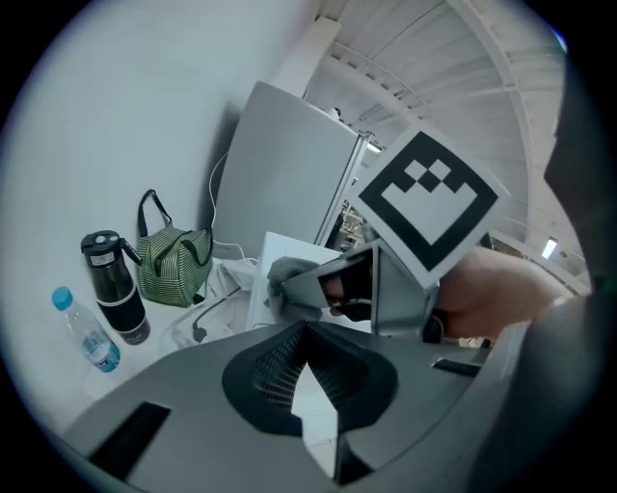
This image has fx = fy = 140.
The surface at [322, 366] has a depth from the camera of 6.2cm.
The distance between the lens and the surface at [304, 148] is 55.6cm.
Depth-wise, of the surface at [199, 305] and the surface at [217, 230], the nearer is the surface at [199, 305].
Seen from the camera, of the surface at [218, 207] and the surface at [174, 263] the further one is the surface at [218, 207].
